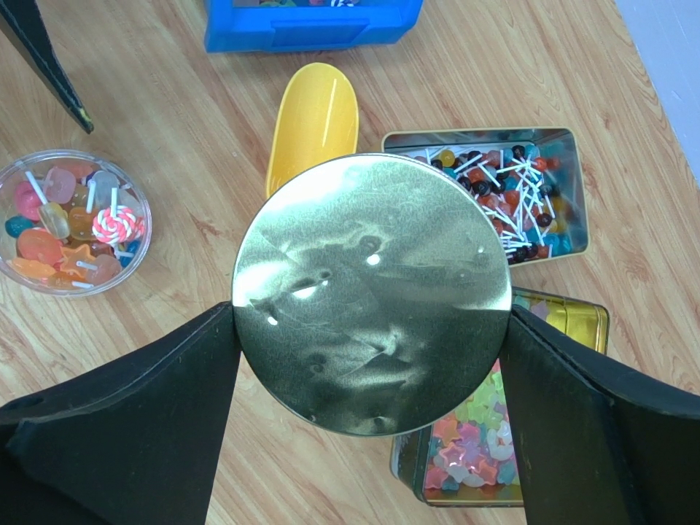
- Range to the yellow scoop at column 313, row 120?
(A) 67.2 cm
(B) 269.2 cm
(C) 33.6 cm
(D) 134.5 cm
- (C) 33.6 cm
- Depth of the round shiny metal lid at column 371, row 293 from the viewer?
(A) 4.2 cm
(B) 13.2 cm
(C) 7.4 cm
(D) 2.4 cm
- (B) 13.2 cm
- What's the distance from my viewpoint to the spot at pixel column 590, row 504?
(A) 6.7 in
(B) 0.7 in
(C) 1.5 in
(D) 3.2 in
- (D) 3.2 in
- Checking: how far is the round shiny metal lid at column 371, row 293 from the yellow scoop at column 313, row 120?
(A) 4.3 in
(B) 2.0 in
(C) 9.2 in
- (C) 9.2 in
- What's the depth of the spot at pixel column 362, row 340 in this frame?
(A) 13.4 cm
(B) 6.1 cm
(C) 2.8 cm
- (A) 13.4 cm
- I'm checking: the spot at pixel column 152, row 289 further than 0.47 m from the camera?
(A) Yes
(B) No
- (B) No
